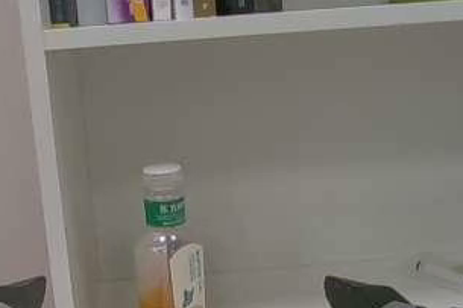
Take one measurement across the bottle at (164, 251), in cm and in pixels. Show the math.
Physical size ≈ 6.5 cm
Edge pixels: (136, 254), (201, 249)
Size in pixels = sqrt((201 - 136)^2 + (254 - 249)^2) = 65 px
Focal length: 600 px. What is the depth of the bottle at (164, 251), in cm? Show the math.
Depth = focal length * physical size / size in pixels = 600 * 6.5 / 65 = 60.0 cm
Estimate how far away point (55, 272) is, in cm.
55.3
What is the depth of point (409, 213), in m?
0.81
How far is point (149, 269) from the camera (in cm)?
59.0
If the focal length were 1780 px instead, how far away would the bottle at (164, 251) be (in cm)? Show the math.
Depth = focal length * physical size / size in pixels = 1780 * 6.5 / 65 = 178.0 cm
